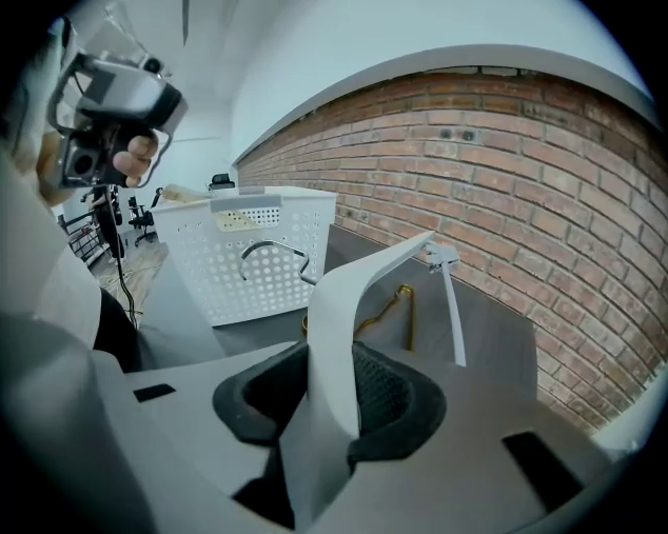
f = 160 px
Find the depth of the spot at (427, 183). I need it in meters. roughly 0.453 m
Let me know the depth of the spot at (205, 136). I need it in meters. roughly 2.321 m
farther from camera: the spot at (399, 267) or the spot at (357, 321)? the spot at (399, 267)
Which sits further from the lens, the spot at (350, 182) or the spot at (394, 154)? the spot at (350, 182)
